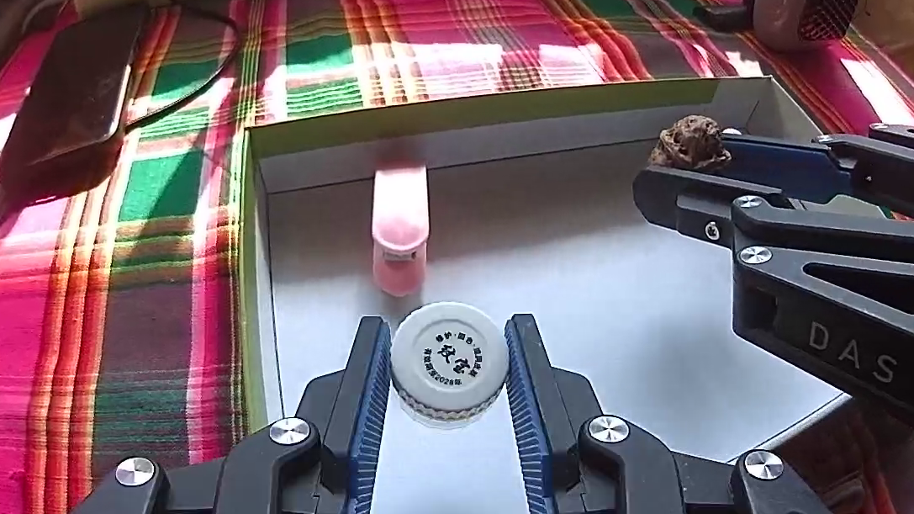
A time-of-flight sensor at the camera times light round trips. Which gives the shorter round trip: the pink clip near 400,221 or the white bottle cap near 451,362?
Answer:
The white bottle cap.
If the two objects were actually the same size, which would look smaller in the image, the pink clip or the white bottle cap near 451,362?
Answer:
The pink clip.
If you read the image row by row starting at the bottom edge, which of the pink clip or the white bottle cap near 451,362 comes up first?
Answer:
The white bottle cap.
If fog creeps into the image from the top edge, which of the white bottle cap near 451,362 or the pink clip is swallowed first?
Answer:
The pink clip.
